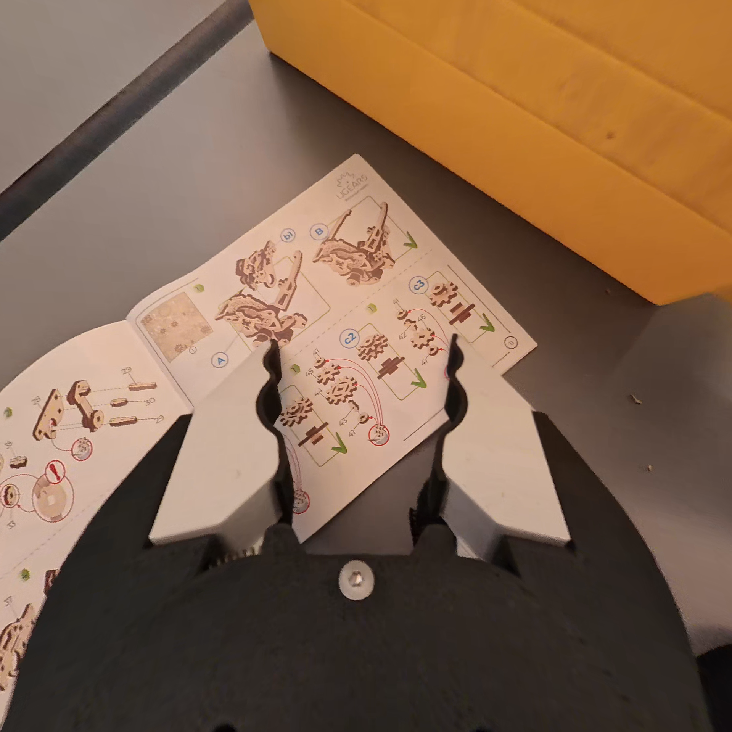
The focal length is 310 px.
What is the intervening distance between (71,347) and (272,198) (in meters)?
0.12

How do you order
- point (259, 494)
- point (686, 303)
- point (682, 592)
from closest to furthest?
point (259, 494)
point (682, 592)
point (686, 303)

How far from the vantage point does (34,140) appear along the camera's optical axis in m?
0.18

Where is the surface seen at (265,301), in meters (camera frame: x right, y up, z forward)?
(-0.052, 0.033, 0.156)

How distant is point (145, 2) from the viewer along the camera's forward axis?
196 mm

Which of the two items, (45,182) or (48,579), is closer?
(48,579)

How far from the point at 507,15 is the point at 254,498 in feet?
0.51

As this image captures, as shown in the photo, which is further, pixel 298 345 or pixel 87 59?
pixel 87 59

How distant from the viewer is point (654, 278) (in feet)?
0.46

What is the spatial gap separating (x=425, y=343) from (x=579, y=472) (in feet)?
0.30

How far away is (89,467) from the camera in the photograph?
0.448ft

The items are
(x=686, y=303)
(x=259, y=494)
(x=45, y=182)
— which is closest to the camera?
(x=259, y=494)

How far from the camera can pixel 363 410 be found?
14.7cm

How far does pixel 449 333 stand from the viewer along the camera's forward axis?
154 millimetres

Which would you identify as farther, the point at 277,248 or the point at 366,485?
the point at 277,248

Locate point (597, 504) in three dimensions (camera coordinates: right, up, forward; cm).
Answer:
(4.9, -2.9, 6.5)

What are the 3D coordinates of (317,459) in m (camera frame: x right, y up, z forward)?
(-0.023, -0.043, 0.142)

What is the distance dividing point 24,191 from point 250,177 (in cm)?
12.9

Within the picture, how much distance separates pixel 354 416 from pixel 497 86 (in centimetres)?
14.4

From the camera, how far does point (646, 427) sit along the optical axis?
14.5 cm

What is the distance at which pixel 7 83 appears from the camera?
0.613 feet

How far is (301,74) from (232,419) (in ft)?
0.70

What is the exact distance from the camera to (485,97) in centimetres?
12.2
